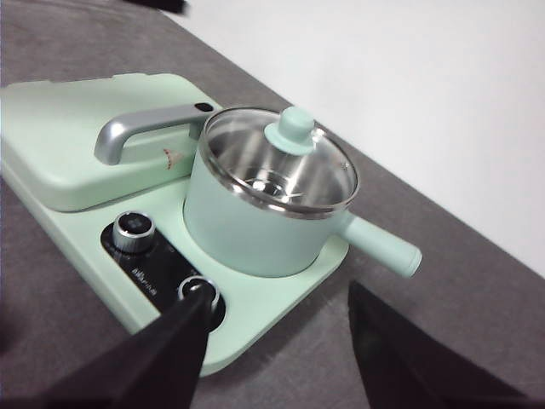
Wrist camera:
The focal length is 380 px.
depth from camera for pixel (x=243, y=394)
33.0 cm

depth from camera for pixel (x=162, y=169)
39.5 cm

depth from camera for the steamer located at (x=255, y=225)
32.0 cm

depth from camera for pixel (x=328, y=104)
79.5 cm

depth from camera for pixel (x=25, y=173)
33.4 cm

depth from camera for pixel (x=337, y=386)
36.7 cm

